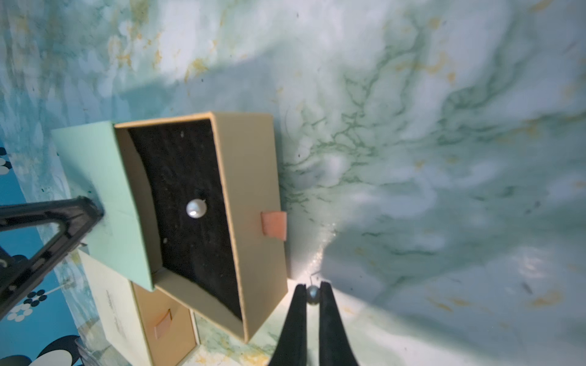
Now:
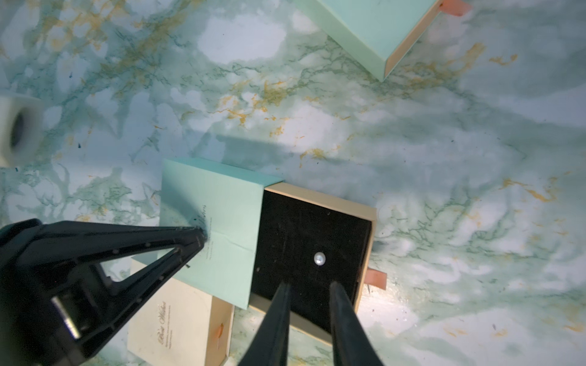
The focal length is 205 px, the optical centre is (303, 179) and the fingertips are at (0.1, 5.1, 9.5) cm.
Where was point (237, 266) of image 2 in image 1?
[129, 238]
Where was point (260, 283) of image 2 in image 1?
[171, 257]
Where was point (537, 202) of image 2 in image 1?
out of view
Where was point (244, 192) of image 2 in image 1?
[100, 139]
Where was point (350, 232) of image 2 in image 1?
[210, 153]
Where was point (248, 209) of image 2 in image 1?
[111, 162]
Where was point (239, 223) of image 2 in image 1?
[113, 184]
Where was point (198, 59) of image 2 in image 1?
[82, 11]
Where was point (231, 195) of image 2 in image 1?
[95, 148]
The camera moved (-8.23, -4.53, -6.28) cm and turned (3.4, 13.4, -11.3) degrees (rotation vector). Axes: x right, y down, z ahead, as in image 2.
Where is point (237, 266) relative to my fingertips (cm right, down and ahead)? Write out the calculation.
Same point in image 1: (129, 238)
Lens distortion: small
Corrected for the turn = (129, 238) rotated by (-3.4, -13.4, 11.3) degrees = (5, 219)
Disparity in x = 5 - 237 = -232 px
Pixels from centre = 5 - 303 = -298 px
Depth = (focal length × move right - pixels from centre × move ahead) / disparity = (205 × (-8.23) - (-298) × (-6.28)) / (-232) = (-1687.15 - 1871.44) / (-232) = -3558.59 / (-232) = 15.3 cm
Right of the camera ≈ -5.0 cm
Down from the camera ≈ 6.1 cm
Offset = (right, down, depth) - fingertips = (-5.0, 6.1, 15.3) - (0.1, 5.1, 9.5) = (-5.1, 1.0, 5.8) cm
Would closing now pinch that exact spot? no
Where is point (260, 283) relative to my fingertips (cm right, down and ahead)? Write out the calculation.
Same point in image 1: (171, 257)
Lens distortion: small
Corrected for the turn = (171, 257) rotated by (-3.4, -13.4, 11.3) degrees = (66, 251)
Disparity in x = 66 - 260 = -194 px
Pixels from centre = 66 - 303 = -237 px
Depth = (focal length × move right - pixels from centre × move ahead) / disparity = (205 × (-8.23) - (-237) × (-6.28)) / (-194) = (-1687.15 - 1488.36) / (-194) = -3175.51 / (-194) = 16.4 cm
Right of the camera ≈ -3.5 cm
Down from the camera ≈ 7.8 cm
Offset = (right, down, depth) - fingertips = (-3.5, 7.8, 16.4) - (0.1, 5.1, 9.5) = (-3.6, 2.7, 6.9) cm
Would closing now pinch that exact spot? no
